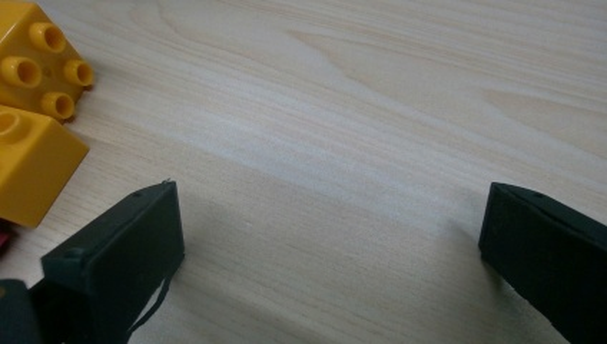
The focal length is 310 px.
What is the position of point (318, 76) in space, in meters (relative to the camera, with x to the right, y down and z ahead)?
(0.007, -0.040, 0.130)

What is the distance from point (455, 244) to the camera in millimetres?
97

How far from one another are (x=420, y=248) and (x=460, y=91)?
0.07 metres

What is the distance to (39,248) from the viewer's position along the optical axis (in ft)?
0.32

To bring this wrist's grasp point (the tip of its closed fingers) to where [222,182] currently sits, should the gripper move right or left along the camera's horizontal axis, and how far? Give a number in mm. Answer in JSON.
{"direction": "left", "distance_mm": 37}

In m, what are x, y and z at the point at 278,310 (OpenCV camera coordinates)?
(-0.007, 0.040, 0.089)

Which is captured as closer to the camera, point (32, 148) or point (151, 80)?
point (32, 148)

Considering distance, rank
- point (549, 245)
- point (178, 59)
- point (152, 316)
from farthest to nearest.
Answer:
point (178, 59) > point (152, 316) > point (549, 245)

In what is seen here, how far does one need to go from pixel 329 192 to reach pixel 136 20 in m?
0.13

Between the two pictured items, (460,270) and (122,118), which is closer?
(460,270)

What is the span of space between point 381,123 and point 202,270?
0.08 m

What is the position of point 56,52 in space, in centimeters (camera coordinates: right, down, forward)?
(-8.6, -4.2, 10.8)

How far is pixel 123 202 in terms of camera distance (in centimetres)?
7.0

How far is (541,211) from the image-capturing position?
6.5 cm

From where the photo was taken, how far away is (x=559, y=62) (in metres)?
0.13

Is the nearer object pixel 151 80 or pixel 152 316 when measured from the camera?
pixel 152 316

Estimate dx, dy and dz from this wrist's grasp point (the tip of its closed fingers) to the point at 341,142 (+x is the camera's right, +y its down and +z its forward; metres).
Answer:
(0.005, -0.017, 0.002)

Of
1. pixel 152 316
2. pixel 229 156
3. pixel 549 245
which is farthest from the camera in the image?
pixel 229 156

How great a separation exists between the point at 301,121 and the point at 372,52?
0.05 meters

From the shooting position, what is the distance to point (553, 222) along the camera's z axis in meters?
0.06

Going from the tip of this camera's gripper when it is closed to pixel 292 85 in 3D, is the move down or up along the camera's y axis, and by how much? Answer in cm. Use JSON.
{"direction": "up", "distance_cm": 4.2}

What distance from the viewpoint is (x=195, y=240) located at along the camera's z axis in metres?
0.10

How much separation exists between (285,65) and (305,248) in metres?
0.08

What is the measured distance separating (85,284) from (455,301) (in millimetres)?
91

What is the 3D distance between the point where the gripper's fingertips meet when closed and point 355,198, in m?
0.01

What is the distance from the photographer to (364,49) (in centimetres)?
13.7

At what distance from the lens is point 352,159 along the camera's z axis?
4.38 inches
